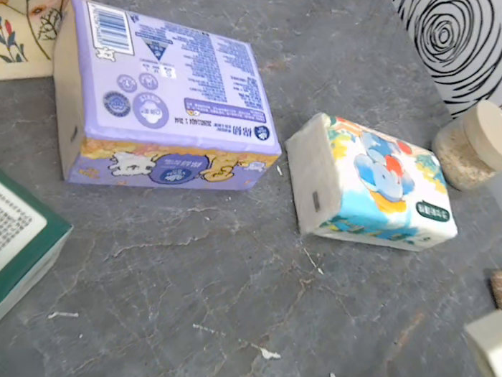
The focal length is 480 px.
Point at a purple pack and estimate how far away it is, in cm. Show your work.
Location: (166, 118)
Endpoints: (163, 186), (170, 23)
Size in the image = √((170 − 163)² + (186 − 23)²) = 163 px
True size ≈ 10.5 cm
Distance = focal length × true size / size in the image = 480 × 10.5 / 163 = 30.9 cm
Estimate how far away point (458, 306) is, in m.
0.482
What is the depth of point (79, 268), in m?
0.287
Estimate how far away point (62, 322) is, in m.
0.269
